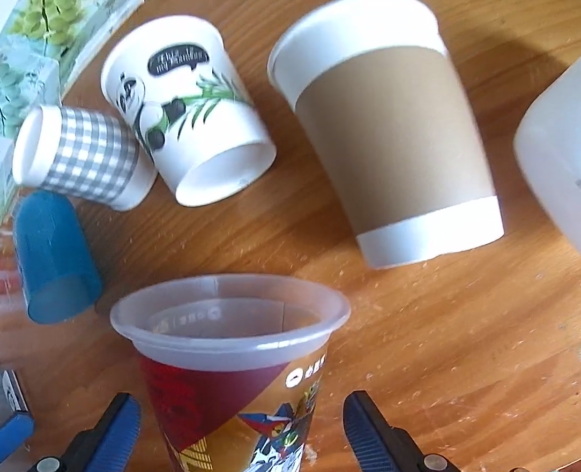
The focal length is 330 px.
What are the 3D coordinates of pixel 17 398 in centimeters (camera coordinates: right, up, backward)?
(-39.2, -21.4, -31.3)

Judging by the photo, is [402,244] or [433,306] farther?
[433,306]

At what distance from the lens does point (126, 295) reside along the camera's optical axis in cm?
21.4

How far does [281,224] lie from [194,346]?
3.72 inches

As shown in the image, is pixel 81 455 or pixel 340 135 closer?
pixel 81 455

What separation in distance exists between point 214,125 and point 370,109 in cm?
6.5

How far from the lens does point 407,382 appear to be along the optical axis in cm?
13.2

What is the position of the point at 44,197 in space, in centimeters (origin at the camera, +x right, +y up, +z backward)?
(-19.4, 4.2, -21.4)

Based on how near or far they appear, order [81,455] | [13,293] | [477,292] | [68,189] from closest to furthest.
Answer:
[81,455], [477,292], [68,189], [13,293]

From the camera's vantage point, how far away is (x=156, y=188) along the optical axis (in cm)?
20.7

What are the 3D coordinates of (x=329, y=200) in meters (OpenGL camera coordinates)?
(0.018, 0.017, -0.156)

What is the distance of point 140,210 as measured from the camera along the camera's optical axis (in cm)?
21.2

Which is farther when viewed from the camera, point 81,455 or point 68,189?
point 68,189

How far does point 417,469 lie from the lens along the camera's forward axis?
6.4 cm

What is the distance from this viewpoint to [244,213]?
0.18 m

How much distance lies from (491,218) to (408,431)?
103 mm

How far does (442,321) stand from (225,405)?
97 millimetres

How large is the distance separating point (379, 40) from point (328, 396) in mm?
150

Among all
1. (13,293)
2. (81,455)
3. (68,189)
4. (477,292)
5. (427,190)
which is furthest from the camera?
(13,293)

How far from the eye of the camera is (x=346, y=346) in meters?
0.15

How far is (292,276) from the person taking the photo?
0.16m

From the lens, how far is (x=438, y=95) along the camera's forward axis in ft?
0.28

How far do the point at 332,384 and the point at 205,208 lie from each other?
119 mm
